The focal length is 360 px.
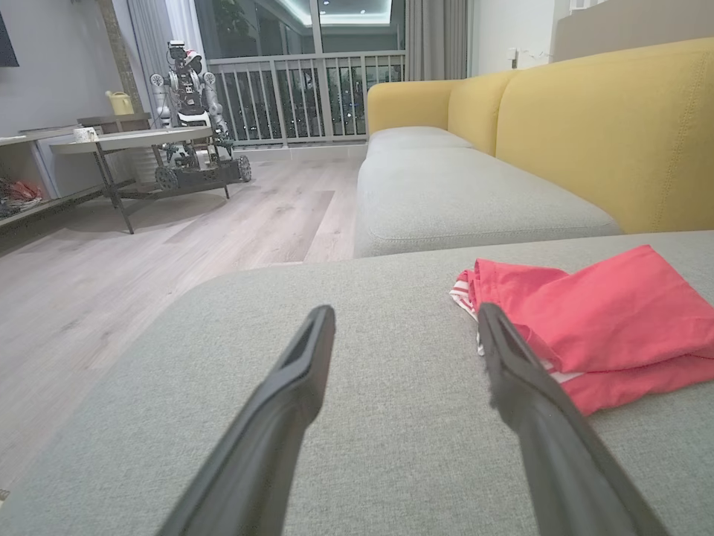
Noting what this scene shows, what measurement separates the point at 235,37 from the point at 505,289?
4.432 metres

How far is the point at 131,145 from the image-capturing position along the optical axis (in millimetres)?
2014

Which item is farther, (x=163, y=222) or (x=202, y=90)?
(x=202, y=90)

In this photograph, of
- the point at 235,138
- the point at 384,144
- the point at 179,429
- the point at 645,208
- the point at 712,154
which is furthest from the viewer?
the point at 235,138

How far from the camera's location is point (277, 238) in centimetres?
181.6

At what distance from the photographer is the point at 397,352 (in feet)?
1.029

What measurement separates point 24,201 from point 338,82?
9.170 feet

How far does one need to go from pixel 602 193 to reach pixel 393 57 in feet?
11.241

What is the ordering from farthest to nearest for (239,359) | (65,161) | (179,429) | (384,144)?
(65,161), (384,144), (239,359), (179,429)

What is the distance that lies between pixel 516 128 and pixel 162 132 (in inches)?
76.00

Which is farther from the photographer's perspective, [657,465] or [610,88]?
[610,88]

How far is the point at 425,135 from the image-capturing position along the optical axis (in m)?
2.184

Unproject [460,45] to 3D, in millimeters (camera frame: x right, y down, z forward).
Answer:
(967, -2097, 3356)

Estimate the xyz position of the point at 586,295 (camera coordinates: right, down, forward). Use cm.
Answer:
(19.3, 2.3, 28.2)

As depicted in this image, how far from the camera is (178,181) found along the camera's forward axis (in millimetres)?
2836

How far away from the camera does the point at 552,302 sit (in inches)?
11.48

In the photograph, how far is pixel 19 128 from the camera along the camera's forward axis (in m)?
2.350

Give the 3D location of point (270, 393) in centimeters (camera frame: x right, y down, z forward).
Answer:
(-1.7, 2.6, 7.6)

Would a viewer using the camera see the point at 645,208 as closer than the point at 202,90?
Yes

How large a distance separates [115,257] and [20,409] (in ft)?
3.327

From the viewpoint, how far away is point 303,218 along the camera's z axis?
207.8 cm

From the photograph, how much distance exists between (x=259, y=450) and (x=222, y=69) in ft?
14.928

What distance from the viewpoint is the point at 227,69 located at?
12.808 feet
